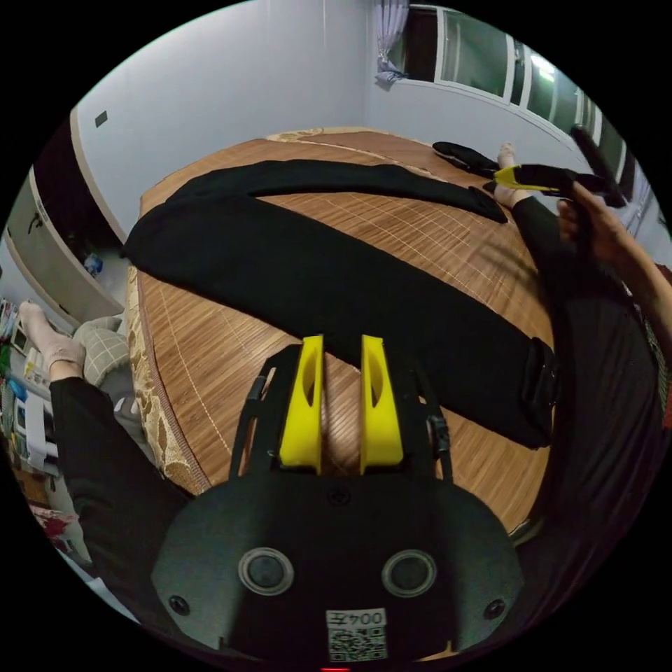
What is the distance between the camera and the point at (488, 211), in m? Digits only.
0.372
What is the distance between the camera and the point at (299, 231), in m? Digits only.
0.305
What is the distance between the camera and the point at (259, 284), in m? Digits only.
0.248
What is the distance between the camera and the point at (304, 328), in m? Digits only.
0.224
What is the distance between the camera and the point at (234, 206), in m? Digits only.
0.339
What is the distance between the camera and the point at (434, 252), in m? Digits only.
0.299
